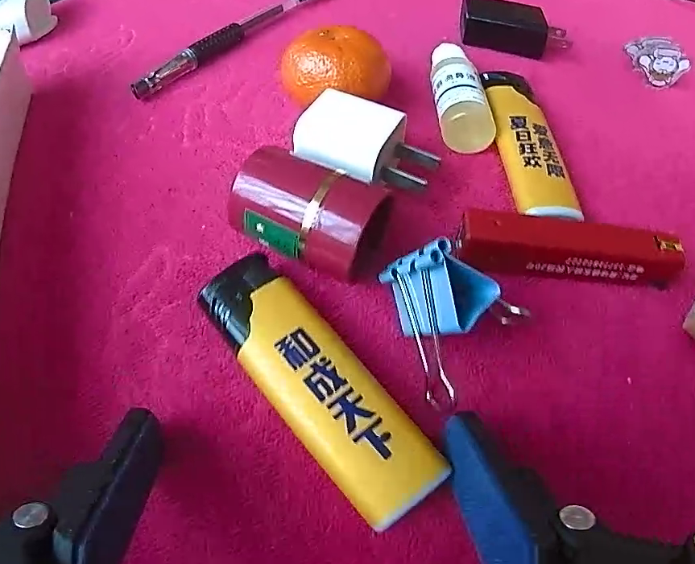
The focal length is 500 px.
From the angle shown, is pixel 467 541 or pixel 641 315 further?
pixel 641 315

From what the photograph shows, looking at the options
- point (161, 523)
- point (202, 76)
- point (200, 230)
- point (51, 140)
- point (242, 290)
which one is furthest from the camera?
point (202, 76)

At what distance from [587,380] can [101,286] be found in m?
0.15

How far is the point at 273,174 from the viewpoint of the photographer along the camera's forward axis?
0.13 metres

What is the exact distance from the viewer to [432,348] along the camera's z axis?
0.13m

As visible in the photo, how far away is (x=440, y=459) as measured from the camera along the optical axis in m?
0.11

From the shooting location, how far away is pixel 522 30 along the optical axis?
0.688ft

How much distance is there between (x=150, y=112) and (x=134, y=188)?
0.149 feet

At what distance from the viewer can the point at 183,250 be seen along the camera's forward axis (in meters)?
0.15

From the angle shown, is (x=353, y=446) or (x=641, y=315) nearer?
(x=353, y=446)

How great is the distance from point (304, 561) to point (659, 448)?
10.5 cm

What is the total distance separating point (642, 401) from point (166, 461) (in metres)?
0.14

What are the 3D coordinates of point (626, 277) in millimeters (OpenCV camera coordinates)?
(92, -2, 145)

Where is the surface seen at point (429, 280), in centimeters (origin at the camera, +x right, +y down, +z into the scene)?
(2.0, 0.0, 12.1)

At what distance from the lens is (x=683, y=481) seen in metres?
0.11

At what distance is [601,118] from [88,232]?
219 millimetres

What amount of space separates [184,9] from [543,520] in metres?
0.29

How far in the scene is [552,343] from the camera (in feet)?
0.45

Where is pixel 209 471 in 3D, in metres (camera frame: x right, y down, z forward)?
(-0.033, 0.047, 0.113)

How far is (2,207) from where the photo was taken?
0.15 meters

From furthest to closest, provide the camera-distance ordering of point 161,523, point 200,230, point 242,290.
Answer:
point 200,230, point 242,290, point 161,523

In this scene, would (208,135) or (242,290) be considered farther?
(208,135)

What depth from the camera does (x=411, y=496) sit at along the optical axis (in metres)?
0.10
